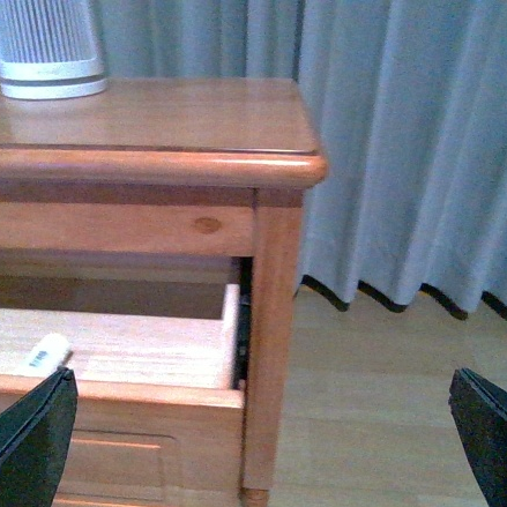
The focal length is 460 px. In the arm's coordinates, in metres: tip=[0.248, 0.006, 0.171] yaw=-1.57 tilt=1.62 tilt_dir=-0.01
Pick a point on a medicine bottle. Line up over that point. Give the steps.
Medicine bottle: at (45, 352)
Where the gripper would land: below the picture
Error right in the picture ≈ -0.184 m
Error up in the picture ≈ 0.281 m
Picture right, in the arm's axes = (cos(yaw), sin(yaw)) = (cos(-1.57), sin(-1.57)) = (0.001, -1.000)
Picture up, in the arm's axes = (-sin(yaw), cos(yaw)) = (1.000, 0.001)
Move = error right × picture right + error up × picture up = -0.184 × (0.001, -1.000) + 0.281 × (1.000, 0.001) = (0.281, 0.184) m
Target = tip + move = (0.248, 0.006) + (0.281, 0.184) = (0.529, 0.190) m
Distance to move = √(0.281² + 0.184²) = 0.336 m
Lined up to begin with (within 0.02 m)? 0.336 ≥ 0.02, so no
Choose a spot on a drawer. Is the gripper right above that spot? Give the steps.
Drawer: at (119, 414)
Where the gripper would land: below the picture
Error right in the picture ≈ -0.085 m
Error up in the picture ≈ 0.163 m
Picture right, in the arm's axes = (cos(yaw), sin(yaw)) = (cos(-1.57), sin(-1.57)) = (0.001, -1.000)
Picture up, in the arm's axes = (-sin(yaw), cos(yaw)) = (1.000, 0.001)
Move = error right × picture right + error up × picture up = -0.085 × (0.001, -1.000) + 0.163 × (1.000, 0.001) = (0.163, 0.085) m
Target = tip + move = (0.248, 0.006) + (0.163, 0.085) = (0.411, 0.091) m
Distance to move = √(0.163² + 0.085²) = 0.184 m
Lined up (within 0.02 m)? 0.184 ≥ 0.02, so no
